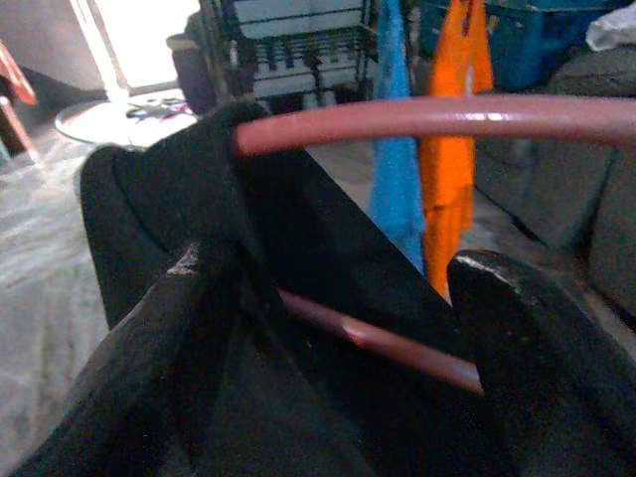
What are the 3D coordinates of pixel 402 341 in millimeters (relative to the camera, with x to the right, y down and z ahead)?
(21, 27, 106)

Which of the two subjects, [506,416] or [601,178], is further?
[601,178]

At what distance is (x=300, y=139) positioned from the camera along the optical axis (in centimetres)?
8.5

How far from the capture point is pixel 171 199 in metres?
0.10

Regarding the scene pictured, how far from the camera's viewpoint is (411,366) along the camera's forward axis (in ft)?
0.34

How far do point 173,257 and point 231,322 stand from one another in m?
0.02

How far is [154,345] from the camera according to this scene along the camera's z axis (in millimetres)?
58

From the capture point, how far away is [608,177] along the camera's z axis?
88.6 cm

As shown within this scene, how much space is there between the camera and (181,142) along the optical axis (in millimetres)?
97

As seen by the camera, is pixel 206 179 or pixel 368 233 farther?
pixel 368 233

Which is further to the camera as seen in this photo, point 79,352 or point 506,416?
point 79,352

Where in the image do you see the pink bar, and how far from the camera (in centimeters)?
(426, 113), 7.7 centimeters

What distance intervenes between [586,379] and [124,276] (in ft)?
0.36

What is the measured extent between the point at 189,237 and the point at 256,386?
0.138 feet

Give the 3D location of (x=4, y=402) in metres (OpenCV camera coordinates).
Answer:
(-0.716, 0.372, 0.908)

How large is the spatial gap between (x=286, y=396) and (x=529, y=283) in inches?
2.51

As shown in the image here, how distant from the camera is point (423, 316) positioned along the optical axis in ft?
0.37

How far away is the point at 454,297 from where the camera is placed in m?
0.09
